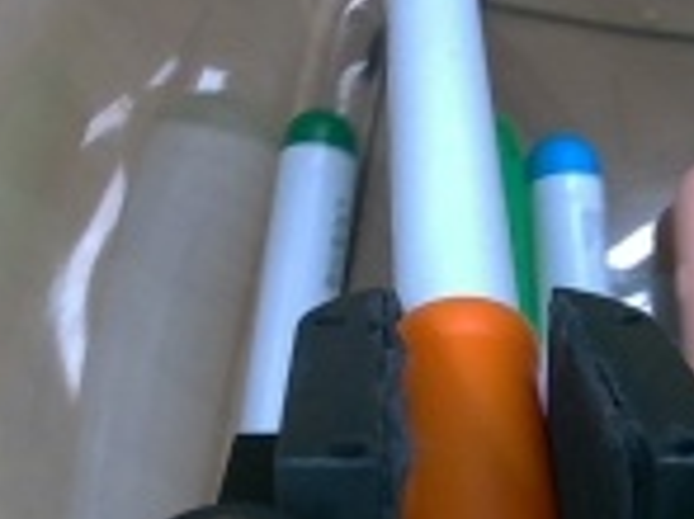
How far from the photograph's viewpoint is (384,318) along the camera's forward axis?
0.097 m

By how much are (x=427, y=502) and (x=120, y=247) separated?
13.1cm

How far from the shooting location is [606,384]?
3.28 inches

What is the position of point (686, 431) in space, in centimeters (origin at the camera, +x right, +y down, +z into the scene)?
(2.5, 1.3, 7.4)

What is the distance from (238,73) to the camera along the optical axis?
0.724 feet

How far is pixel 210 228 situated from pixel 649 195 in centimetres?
9.1

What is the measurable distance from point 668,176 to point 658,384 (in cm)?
14.1

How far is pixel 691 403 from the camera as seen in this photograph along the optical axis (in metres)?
0.078

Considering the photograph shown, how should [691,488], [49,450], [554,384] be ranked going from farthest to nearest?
[49,450], [554,384], [691,488]

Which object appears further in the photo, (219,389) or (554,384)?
(219,389)

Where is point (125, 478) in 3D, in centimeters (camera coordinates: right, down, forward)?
(-4.2, 4.2, 19.5)

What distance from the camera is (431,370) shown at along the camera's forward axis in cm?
10.0

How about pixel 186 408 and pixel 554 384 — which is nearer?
pixel 554 384

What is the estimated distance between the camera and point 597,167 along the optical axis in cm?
19.6

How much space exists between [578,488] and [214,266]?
0.132 meters

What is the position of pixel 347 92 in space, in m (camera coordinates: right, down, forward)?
(0.000, -0.035, 0.219)

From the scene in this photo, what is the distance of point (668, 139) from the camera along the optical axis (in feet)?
0.708

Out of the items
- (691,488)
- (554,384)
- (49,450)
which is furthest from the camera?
(49,450)

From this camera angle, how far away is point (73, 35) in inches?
8.79

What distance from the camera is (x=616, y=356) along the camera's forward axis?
87mm

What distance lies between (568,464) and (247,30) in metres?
0.157
